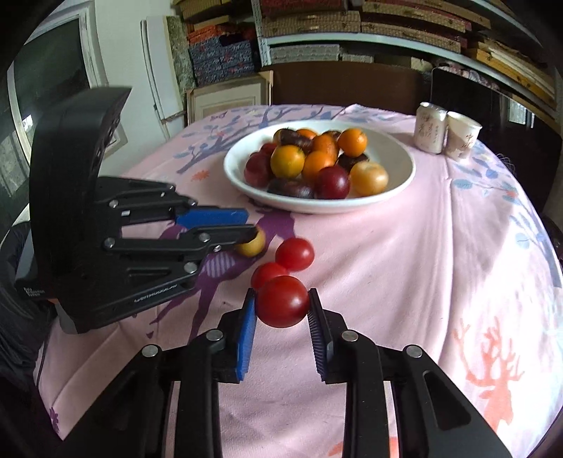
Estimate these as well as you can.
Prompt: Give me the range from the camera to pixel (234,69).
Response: 107.7 centimetres

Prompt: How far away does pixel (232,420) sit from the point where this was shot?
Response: 10.2 centimetres

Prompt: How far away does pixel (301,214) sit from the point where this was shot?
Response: 22.9 centimetres

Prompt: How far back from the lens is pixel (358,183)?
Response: 21.6 centimetres

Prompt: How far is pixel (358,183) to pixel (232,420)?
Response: 23.9 centimetres

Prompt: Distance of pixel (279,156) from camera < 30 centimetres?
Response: yes

